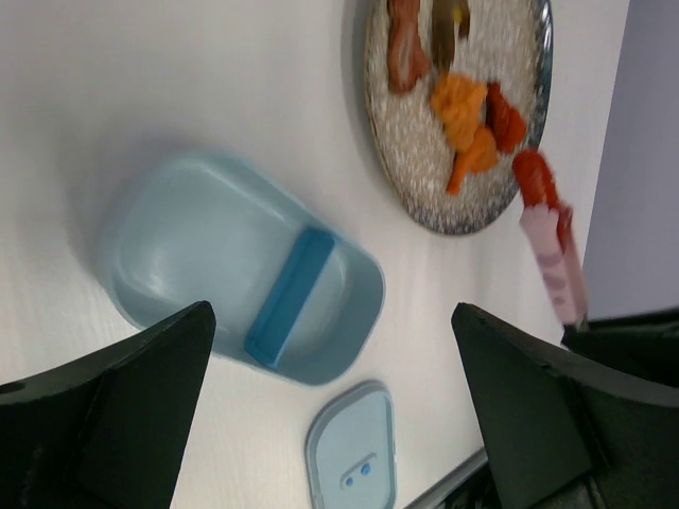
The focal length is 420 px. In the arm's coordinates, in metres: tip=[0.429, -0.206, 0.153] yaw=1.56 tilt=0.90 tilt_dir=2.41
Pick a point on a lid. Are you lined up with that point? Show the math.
Lid: at (350, 440)
Going straight down, the gripper lands at: (192, 248)
Error right in the image: about 0.134 m
Error up in the image: about -0.199 m
Image right, in the arm's axes = (cos(yaw), sin(yaw)) = (cos(1.56), sin(1.56)) = (0.011, 1.000)
Image up, in the arm's axes = (-sin(yaw), cos(yaw)) = (-1.000, 0.011)
Move = error right * image right + error up * image up = 0.134 * (0.011, 1.000) + (-0.199) * (-1.000, 0.011) = (0.200, 0.132) m
Target = tip + move = (0.429, -0.206) + (0.200, 0.132) = (0.629, -0.074) m
Distance to move = sqrt(0.200^2 + 0.132^2) = 0.240 m
Lined up (within 0.02 m)? 0.240 >= 0.02, so no
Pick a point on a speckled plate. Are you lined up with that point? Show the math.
Speckled plate: at (507, 48)
Going straight down, the gripper lands at: (192, 248)
Error right in the image: about 0.311 m
Error up in the image: about 0.162 m
Image right, in the arm's axes = (cos(yaw), sin(yaw)) = (cos(1.56), sin(1.56)) = (0.011, 1.000)
Image up, in the arm's axes = (-sin(yaw), cos(yaw)) = (-1.000, 0.011)
Move = error right * image right + error up * image up = 0.311 * (0.011, 1.000) + 0.162 * (-1.000, 0.011) = (-0.159, 0.313) m
Target = tip + move = (0.429, -0.206) + (-0.159, 0.313) = (0.270, 0.107) m
Distance to move = sqrt((-0.159)^2 + 0.313^2) = 0.351 m
Lined up (within 0.02 m)? 0.351 >= 0.02, so no
